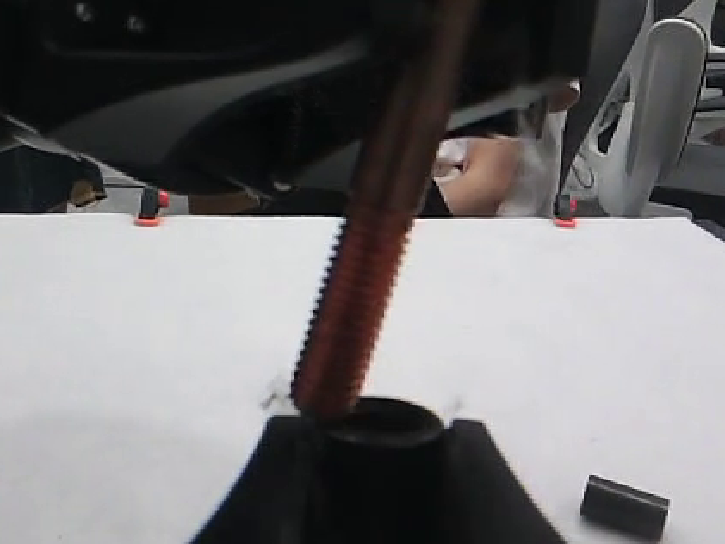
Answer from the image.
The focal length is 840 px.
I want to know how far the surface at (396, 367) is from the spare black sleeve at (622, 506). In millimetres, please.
Going straight from the surface at (396, 367) to the spare black sleeve at (622, 506) covers 151mm.
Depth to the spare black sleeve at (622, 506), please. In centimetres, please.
From where the picture was taken, the spare black sleeve at (622, 506) is about 34.8cm away.
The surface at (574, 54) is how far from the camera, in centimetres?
The depth of the surface at (574, 54) is 10.3cm.
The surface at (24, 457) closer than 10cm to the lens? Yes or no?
no
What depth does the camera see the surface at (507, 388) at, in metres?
The surface at (507, 388) is at a depth of 0.450m.
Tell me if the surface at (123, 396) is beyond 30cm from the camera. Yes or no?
yes
